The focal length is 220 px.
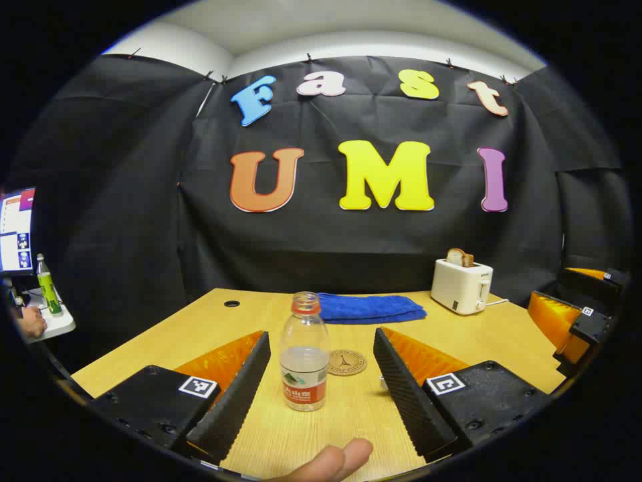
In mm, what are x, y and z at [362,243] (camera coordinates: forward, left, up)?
(722, -141, -9)

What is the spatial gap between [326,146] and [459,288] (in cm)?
70.4

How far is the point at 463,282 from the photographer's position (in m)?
0.495

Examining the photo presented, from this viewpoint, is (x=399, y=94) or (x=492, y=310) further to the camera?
(x=399, y=94)

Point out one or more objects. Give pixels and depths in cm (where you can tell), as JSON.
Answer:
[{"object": "wooden table", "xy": [486, 328], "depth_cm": 39.9}, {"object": "green bottle", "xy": [49, 288]}, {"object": "water bottle", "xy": [303, 361]}]

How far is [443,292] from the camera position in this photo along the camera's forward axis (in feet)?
1.927

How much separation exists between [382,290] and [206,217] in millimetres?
749

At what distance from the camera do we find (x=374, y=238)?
2.356ft

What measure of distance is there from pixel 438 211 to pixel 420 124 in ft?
1.362

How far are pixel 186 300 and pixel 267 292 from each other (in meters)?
0.422

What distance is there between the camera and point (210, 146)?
0.770 metres

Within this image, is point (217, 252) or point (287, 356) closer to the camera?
point (287, 356)

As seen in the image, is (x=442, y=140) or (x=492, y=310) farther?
(x=442, y=140)

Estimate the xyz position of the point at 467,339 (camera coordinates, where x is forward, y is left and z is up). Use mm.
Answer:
(372, -350, -264)

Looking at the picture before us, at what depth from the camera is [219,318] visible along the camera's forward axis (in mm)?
503

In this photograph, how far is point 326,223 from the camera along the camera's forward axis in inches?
28.89

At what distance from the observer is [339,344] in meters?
0.412

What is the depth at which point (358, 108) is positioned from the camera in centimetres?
70.4
